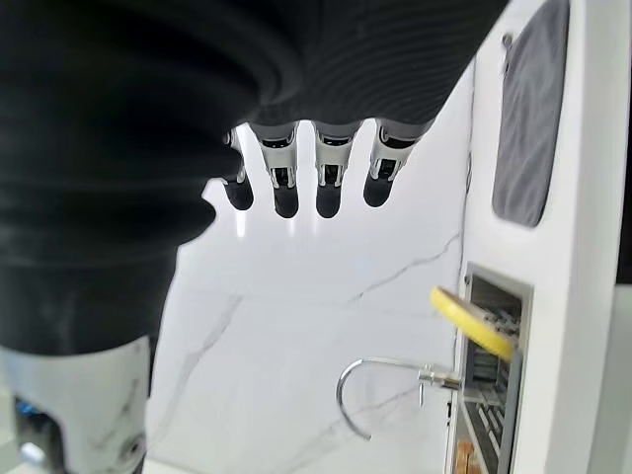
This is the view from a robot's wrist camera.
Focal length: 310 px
Pick the farther one: the surface at 541,69 or the surface at 264,123. the surface at 541,69
How far does the camera sit from the surface at 457,440? about 779 millimetres
How far is it from the surface at 264,123 over to the surface at 457,440? about 944 millimetres
distance camera the surface at 519,43 about 414 millimetres
What's the range from the camera to the surface at 372,323? about 921 millimetres
Say how far the surface at 448,310 is from the surface at 509,214. about 176 millimetres
What's the camera's distance to the surface at 509,214? about 459 millimetres
how far away is the surface at 519,43 from the surface at 372,323 about 710 millimetres
